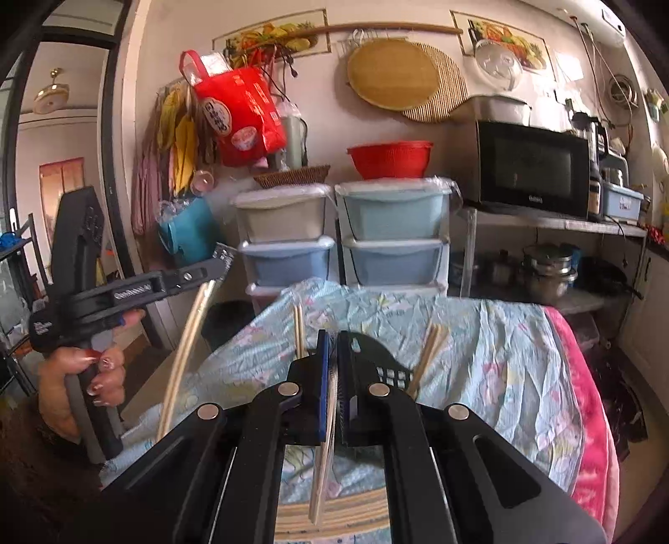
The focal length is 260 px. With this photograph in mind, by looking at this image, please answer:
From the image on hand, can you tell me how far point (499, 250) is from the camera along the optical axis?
1.004 metres

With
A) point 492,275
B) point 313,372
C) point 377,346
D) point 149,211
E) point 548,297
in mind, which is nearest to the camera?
point 313,372

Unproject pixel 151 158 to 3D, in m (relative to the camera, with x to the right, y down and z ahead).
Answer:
(-0.907, -0.588, 0.957)

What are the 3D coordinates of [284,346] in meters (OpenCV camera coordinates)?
(-0.103, 0.152, 0.529)

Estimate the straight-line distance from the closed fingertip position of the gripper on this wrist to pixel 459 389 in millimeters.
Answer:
344

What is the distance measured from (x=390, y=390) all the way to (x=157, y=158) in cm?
139.8

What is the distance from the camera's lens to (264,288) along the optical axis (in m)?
0.908

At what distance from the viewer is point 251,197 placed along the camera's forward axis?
0.766 metres

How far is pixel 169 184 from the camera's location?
96.6cm

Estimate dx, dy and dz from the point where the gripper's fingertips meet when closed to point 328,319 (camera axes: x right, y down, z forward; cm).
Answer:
(-1.2, 6.8, 48.4)

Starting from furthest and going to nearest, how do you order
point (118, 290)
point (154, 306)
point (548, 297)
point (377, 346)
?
point (154, 306) → point (548, 297) → point (377, 346) → point (118, 290)

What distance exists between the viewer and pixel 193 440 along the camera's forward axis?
53 millimetres

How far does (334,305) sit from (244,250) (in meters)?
0.381

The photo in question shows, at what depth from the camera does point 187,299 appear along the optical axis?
1352 millimetres

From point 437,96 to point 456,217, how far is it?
52.7 cm

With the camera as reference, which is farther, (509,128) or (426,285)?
(426,285)

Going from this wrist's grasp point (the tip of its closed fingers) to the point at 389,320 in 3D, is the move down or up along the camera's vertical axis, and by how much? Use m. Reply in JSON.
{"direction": "down", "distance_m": 0.068}

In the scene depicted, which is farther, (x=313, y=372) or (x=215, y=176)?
(x=215, y=176)

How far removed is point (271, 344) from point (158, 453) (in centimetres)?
51.3

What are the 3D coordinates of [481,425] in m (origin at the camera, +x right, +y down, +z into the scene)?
(0.043, 0.044, 0.056)

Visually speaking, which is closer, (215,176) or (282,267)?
(282,267)

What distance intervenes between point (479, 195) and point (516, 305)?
1.094 feet

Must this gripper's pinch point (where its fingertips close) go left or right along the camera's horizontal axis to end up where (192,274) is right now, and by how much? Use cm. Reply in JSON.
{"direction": "left", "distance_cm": 11.4}

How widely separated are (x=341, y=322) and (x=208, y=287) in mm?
428

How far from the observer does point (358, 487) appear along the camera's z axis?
9.30 inches

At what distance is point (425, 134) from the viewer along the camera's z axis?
89.1 cm

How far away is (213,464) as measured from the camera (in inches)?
2.00
